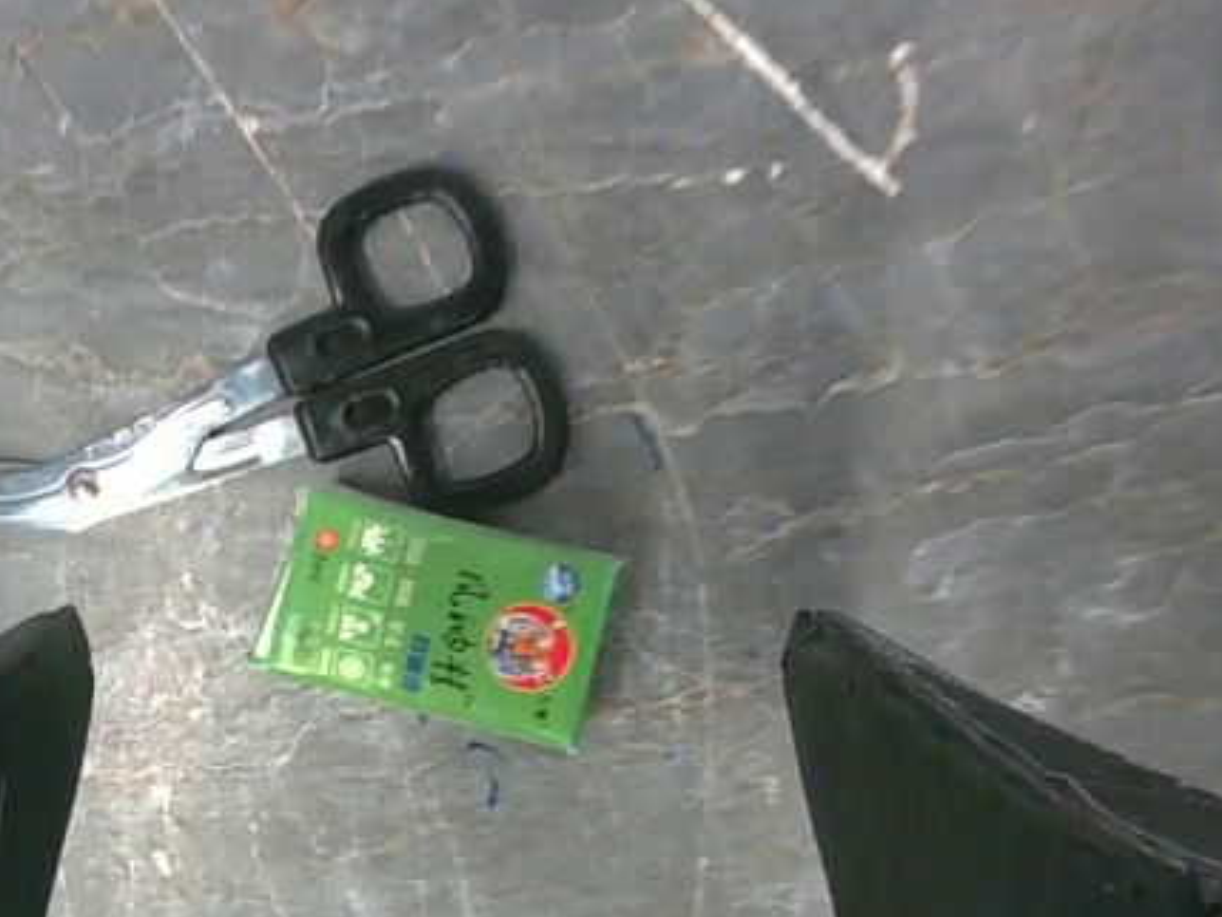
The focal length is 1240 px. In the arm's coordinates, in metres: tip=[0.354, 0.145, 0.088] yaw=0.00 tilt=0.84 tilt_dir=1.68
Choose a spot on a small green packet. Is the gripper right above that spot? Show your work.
Small green packet: at (440, 613)
Spot straight below the gripper: (482, 573)
Offset right in the picture ≈ -0.008 m
Offset up in the picture ≈ -0.007 m
Picture right, in the arm's axes = (cos(yaw), sin(yaw)) = (cos(0.00), sin(0.00)) = (1.000, 0.000)
Picture up, in the arm's axes = (-sin(yaw), cos(yaw)) = (0.000, 1.000)
Move = offset right * picture right + offset up * picture up = -0.008 * (1.000, 0.000) + (-0.007) * (0.000, 1.000) = (-0.008, -0.007) m
New position = tip + move = (0.354, 0.145) + (-0.008, -0.007) = (0.346, 0.138) m
Length of the move = sqrt((-0.008)^2 + (-0.007)^2) = 0.011 m
Lined up (within 0.02 m)? 0.011 < 0.02, so yes
